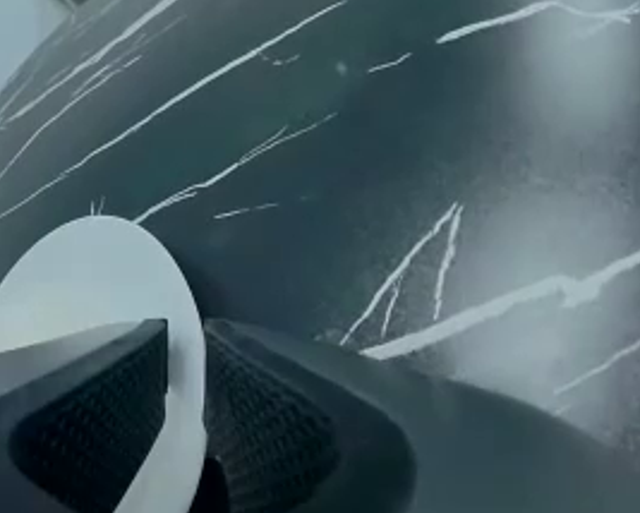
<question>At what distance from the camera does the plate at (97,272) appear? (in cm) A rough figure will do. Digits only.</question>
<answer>13</answer>
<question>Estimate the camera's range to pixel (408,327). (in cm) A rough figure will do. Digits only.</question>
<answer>11</answer>
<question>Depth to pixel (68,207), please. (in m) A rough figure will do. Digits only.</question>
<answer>0.18</answer>
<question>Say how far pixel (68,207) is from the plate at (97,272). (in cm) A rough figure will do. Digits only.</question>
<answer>8</answer>
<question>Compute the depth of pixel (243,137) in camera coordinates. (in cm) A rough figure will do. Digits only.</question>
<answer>15</answer>
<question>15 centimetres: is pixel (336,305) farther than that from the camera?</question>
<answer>Nope.</answer>
